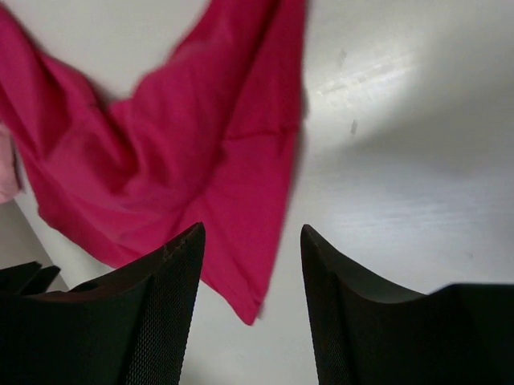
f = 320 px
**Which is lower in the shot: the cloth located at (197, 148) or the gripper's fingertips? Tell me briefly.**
The gripper's fingertips are lower in the shot.

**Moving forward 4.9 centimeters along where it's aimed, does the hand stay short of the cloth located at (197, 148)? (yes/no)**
Yes

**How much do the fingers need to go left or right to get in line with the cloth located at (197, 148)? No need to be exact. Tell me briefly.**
Around 4 centimeters left.

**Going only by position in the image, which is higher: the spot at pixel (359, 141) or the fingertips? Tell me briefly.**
The spot at pixel (359, 141) is higher in the image.

